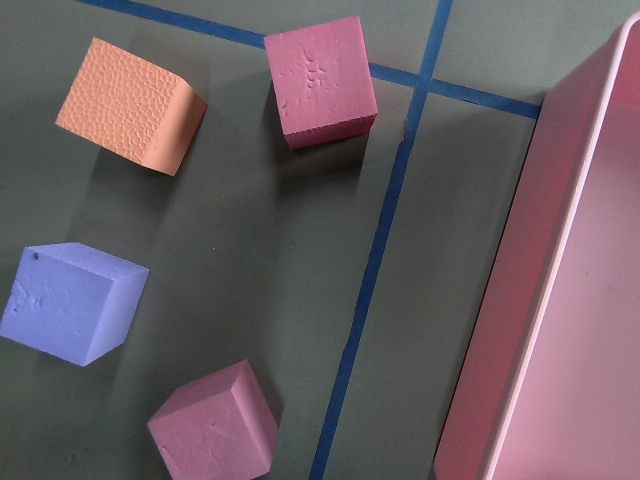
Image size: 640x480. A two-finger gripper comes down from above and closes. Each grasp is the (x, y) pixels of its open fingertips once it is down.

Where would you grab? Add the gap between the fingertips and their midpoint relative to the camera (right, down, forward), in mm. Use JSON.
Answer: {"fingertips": [[102, 164], [176, 60]], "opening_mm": 87, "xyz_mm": [-122, -85, 311]}

